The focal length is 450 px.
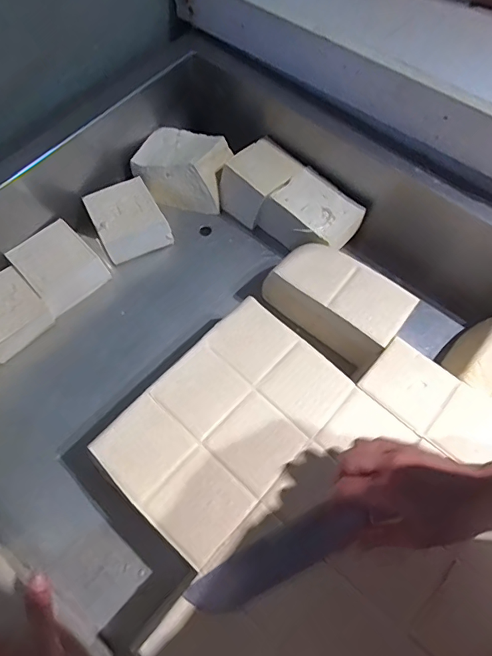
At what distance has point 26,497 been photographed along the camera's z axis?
0.530 metres

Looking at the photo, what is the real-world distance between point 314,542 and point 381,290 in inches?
11.78

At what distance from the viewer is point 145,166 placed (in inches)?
26.33

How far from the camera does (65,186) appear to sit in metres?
0.646

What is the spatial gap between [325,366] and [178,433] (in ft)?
0.587

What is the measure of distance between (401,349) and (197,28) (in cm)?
55.9

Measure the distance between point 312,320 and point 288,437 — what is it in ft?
0.583

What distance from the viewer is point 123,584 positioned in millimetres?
496

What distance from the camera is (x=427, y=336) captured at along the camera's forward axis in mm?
627

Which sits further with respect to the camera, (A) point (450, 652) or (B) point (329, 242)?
(B) point (329, 242)

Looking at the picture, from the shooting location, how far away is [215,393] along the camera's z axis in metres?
0.503

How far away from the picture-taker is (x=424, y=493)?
0.362 metres

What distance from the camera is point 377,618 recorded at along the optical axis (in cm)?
41.3

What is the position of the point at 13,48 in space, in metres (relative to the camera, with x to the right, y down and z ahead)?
(-0.290, -0.348, 0.566)

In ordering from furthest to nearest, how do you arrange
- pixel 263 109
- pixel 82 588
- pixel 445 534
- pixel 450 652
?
pixel 263 109 > pixel 82 588 > pixel 450 652 > pixel 445 534

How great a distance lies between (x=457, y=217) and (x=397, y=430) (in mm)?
272

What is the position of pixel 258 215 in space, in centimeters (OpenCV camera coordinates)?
(1.8, -16.8, 67.7)

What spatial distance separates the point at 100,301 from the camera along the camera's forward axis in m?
0.640

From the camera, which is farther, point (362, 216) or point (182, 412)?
point (362, 216)

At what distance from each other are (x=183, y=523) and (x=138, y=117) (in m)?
0.561

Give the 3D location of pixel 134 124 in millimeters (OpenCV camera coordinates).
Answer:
(-165, -301, 672)

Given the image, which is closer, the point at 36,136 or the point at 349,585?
the point at 349,585

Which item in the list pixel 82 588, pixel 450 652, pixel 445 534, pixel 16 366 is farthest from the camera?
pixel 16 366
